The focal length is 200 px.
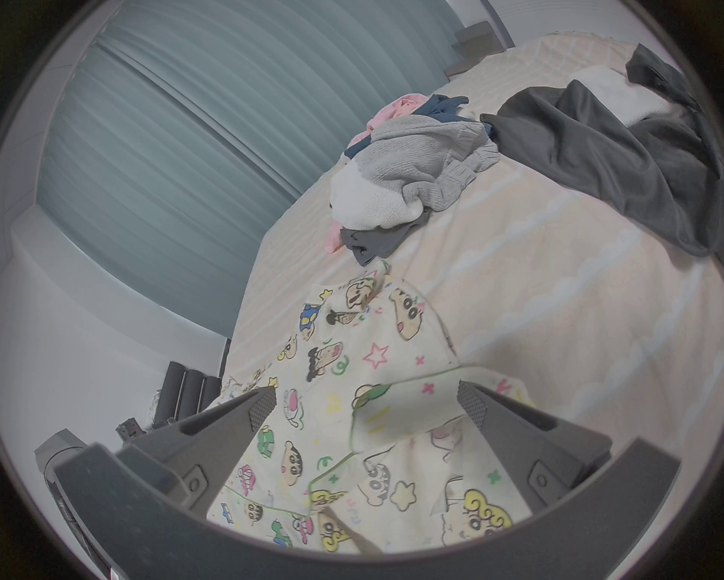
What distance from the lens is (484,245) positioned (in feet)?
0.584

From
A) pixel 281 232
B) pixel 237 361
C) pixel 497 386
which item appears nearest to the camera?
pixel 497 386

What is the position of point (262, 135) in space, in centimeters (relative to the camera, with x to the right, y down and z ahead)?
(-57.9, -90.4, 87.5)

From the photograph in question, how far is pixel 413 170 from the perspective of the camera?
0.717 feet

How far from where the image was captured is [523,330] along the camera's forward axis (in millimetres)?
120

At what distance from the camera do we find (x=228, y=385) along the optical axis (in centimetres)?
41.2

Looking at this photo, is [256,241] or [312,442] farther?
[256,241]

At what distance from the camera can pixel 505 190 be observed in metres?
0.189

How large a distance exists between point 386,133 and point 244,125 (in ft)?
3.770

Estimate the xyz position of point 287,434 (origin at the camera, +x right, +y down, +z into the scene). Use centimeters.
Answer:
(-9.5, 18.5, 20.7)

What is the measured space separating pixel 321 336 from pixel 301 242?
357 millimetres

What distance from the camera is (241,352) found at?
0.453 m

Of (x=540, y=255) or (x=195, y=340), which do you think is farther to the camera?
(x=195, y=340)

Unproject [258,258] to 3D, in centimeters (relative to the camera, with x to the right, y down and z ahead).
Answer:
(-50.1, -15.8, 87.9)

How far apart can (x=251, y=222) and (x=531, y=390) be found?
60.68 inches

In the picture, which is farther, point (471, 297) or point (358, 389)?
point (358, 389)

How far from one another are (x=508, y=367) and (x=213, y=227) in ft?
5.391

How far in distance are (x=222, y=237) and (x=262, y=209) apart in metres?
0.387

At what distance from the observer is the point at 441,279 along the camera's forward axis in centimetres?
19.1

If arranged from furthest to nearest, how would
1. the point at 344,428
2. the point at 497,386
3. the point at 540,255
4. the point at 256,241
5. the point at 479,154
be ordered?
the point at 256,241 → the point at 479,154 → the point at 344,428 → the point at 540,255 → the point at 497,386

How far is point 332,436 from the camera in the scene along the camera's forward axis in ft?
0.565

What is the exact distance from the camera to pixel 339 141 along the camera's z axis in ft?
3.358

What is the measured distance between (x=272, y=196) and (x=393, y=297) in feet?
4.220
